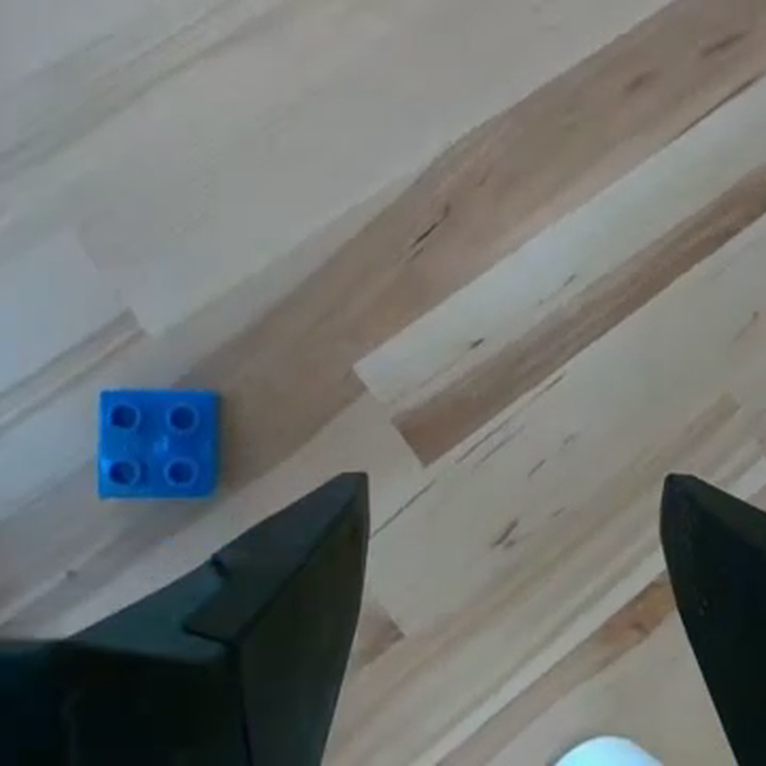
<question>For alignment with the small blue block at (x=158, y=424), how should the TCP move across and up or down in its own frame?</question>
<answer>left: 100 mm / down: 23 mm</answer>
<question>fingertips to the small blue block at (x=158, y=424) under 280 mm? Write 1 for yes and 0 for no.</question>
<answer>1</answer>
